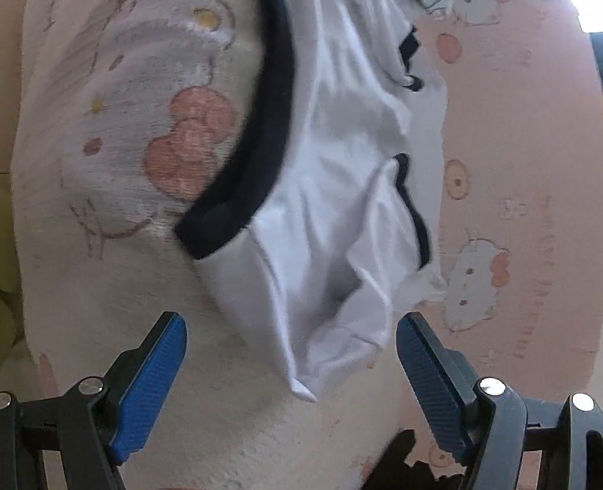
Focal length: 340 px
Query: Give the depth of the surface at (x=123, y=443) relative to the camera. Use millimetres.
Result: 60 mm
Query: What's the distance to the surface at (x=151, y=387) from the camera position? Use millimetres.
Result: 82 mm
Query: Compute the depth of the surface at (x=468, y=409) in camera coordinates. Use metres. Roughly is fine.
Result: 0.07 m
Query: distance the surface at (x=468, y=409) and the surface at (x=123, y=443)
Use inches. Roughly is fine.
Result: 3 in
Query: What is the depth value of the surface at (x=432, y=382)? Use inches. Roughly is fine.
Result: 3 in
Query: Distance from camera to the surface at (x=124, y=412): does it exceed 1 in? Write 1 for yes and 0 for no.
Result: 1
